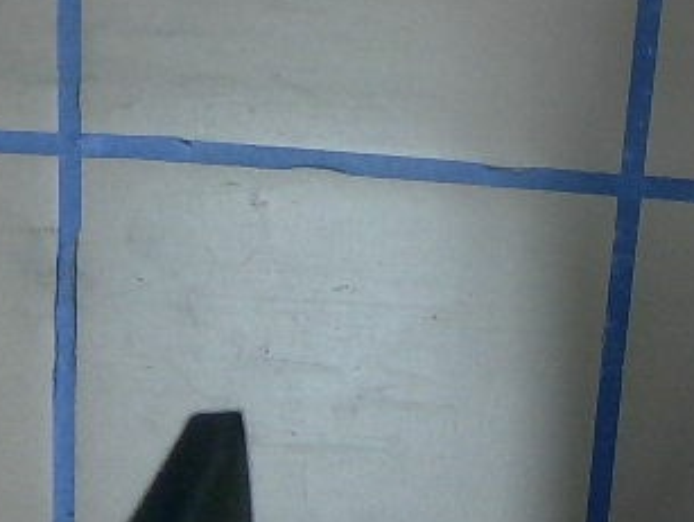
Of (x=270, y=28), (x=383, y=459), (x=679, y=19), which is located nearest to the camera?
(x=679, y=19)

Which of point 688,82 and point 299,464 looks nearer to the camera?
point 688,82

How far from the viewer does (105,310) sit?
0.474 meters

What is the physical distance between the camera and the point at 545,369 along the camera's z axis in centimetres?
44.8

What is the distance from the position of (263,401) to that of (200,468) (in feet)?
1.124

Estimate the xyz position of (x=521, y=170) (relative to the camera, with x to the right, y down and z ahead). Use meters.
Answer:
(0.071, -0.037, 0.429)

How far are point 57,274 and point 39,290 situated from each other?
0.011 metres

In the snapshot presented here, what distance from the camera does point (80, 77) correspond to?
451 millimetres

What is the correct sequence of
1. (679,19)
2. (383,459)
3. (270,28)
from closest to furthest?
(679,19) → (270,28) → (383,459)

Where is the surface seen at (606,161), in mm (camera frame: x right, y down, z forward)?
(106, -40, 422)

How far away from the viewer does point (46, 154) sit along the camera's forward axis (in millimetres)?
462

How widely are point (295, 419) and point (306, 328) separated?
41 millimetres

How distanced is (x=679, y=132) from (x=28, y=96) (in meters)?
0.270

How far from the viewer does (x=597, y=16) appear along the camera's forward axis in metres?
0.409

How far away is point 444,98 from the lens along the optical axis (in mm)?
428

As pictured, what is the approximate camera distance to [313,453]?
47.4 centimetres

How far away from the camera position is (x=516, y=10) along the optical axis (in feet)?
1.358

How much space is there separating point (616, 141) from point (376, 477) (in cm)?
17.9

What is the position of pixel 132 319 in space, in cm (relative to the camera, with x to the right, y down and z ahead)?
(-9.0, 2.4, 47.3)

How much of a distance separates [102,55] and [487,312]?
192 mm

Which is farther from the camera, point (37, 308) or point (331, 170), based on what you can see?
point (37, 308)

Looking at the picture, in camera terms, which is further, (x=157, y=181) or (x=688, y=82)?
(x=157, y=181)

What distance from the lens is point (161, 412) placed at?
0.481 m
